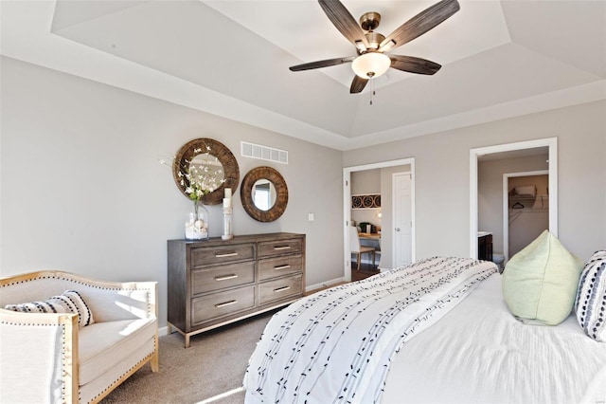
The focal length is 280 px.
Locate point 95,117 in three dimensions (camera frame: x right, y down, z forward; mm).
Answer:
(-1900, -775, 2604)

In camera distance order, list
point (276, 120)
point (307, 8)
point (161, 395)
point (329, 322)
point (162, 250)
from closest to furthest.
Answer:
point (329, 322) → point (161, 395) → point (307, 8) → point (162, 250) → point (276, 120)

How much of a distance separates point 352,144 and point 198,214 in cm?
298

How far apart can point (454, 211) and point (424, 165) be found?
813 millimetres

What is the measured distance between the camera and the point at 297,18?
2492mm

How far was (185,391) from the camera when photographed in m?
2.01

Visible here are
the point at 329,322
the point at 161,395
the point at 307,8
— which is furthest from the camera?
the point at 307,8

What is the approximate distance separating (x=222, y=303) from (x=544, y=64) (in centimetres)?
405

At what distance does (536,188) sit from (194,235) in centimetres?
713

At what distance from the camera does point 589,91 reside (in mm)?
3012

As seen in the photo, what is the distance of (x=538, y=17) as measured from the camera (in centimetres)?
230

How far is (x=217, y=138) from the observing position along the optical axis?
3488 mm

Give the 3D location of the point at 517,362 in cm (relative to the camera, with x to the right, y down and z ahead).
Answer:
(76, 57, 102)

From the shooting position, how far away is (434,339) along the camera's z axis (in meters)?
1.22

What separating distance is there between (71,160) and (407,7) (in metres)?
3.12

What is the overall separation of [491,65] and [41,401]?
14.6 ft

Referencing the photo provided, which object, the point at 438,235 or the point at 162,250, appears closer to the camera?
the point at 162,250

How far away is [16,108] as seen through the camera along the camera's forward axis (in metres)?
2.24

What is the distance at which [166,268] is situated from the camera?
3000 millimetres

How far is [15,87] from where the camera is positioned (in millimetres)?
2248

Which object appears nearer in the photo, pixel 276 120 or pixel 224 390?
pixel 224 390

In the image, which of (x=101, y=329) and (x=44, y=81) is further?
(x=44, y=81)

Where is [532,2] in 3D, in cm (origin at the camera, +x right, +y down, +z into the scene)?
(173, -151, 215)
